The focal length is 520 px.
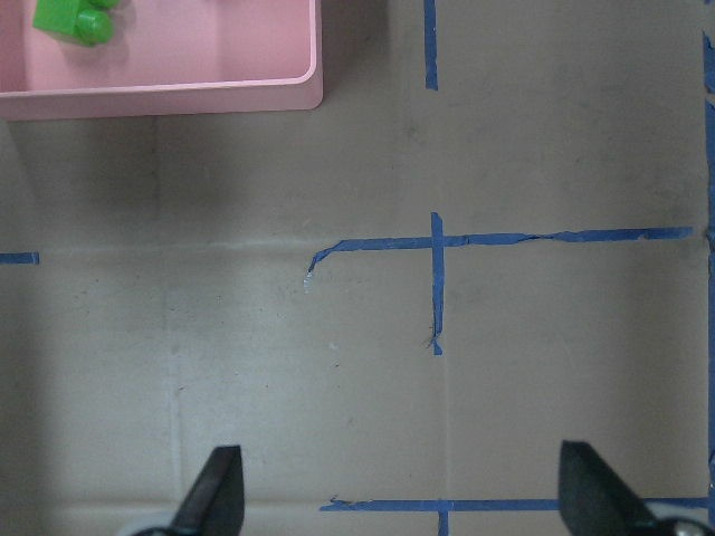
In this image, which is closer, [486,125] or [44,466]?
[486,125]

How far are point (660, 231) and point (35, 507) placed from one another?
0.636m

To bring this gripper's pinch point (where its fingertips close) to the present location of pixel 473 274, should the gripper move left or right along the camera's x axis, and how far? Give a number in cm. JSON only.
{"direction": "right", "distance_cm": 8.9}

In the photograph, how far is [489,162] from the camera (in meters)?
0.458

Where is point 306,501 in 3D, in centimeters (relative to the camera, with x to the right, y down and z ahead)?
(-4.9, 21.8, 48.3)

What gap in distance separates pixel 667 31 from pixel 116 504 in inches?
25.87

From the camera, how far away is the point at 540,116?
0.453m

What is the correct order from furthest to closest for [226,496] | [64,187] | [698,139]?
[64,187] > [698,139] > [226,496]

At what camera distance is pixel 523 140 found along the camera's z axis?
455 mm

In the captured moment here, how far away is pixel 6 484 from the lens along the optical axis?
501mm

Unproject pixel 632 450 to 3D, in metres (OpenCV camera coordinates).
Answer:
(0.243, 0.163, 0.462)

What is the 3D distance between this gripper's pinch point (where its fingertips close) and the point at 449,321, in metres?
0.314

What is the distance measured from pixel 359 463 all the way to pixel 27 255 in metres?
0.368

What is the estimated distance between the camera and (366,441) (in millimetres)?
476

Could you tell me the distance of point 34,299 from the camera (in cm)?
49.0

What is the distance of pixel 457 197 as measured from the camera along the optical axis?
1.512 feet

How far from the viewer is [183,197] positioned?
476 millimetres

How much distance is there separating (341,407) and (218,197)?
22.3 centimetres

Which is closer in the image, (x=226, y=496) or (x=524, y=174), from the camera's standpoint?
(x=226, y=496)

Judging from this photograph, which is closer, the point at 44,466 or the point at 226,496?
the point at 226,496

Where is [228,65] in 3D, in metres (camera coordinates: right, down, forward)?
(-0.118, -0.182, 0.466)

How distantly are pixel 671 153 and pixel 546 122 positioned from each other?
11.0 centimetres

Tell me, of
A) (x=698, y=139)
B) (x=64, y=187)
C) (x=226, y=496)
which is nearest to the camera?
(x=226, y=496)

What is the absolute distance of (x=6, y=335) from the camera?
49.4 cm

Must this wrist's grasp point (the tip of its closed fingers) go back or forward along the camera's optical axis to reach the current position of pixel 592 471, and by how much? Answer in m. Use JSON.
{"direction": "back", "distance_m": 0.034}

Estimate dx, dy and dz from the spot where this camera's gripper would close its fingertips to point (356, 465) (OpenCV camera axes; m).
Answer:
(-0.014, 0.124, 0.318)

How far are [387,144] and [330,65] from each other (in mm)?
87
